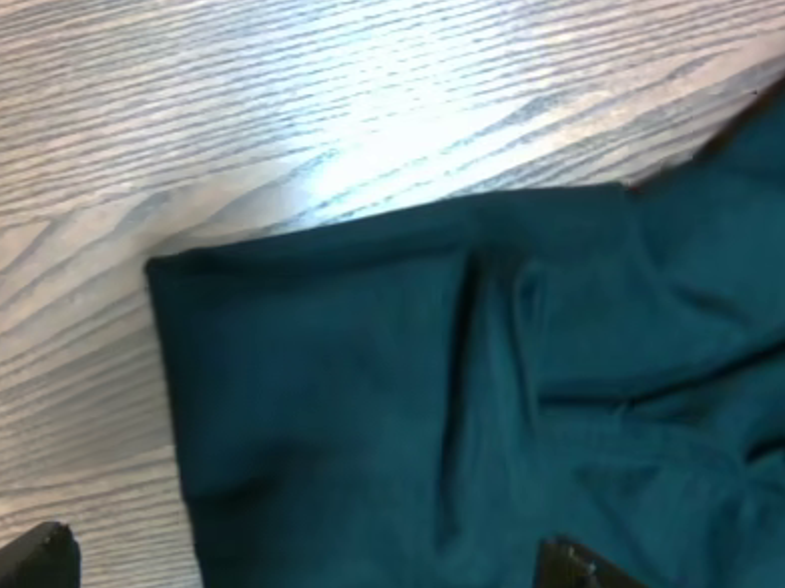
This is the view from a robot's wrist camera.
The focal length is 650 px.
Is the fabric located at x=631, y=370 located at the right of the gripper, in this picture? Yes
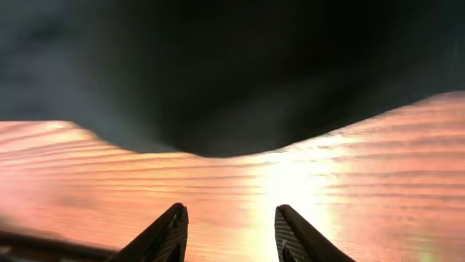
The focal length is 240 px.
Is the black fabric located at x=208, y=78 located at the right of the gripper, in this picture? No
